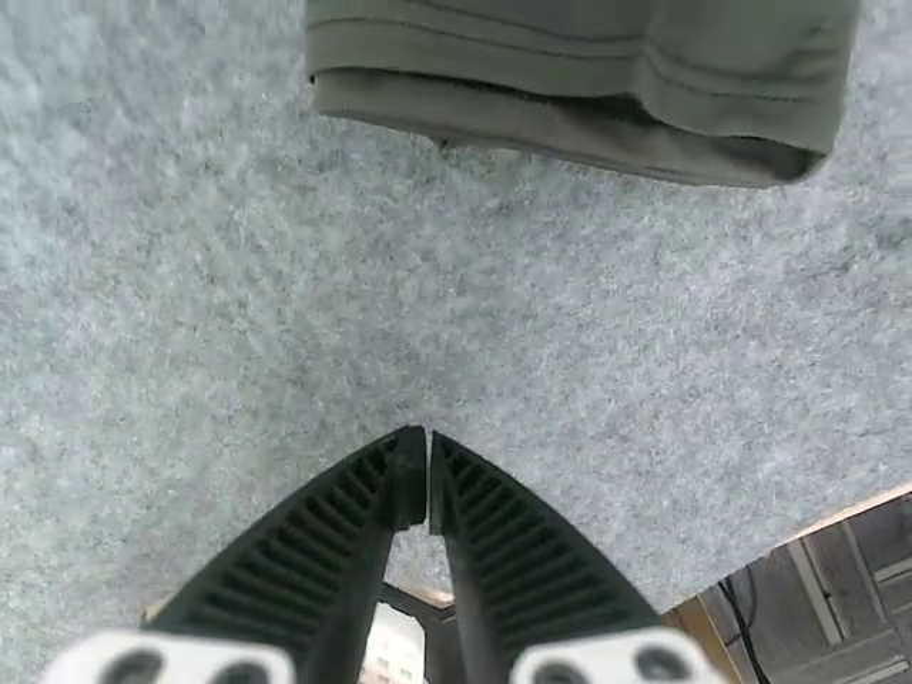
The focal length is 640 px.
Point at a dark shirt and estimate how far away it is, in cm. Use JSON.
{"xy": [572, 57], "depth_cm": 16.5}
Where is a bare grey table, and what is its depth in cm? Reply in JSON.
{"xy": [215, 287], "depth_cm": 22.5}
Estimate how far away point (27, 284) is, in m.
0.226
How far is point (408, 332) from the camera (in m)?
0.230
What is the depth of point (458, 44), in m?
0.162
